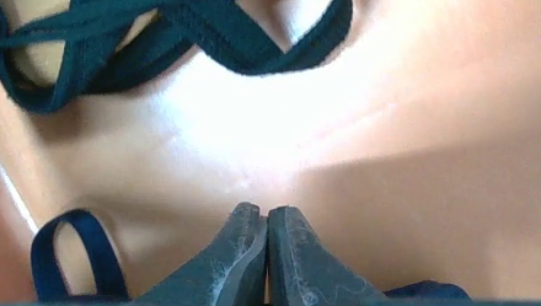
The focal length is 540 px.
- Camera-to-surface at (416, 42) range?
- 6.6 in
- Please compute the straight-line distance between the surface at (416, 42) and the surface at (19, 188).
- 6.6 in
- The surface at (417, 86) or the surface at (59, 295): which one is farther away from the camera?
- the surface at (59, 295)
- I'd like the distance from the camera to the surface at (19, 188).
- 8.7 in
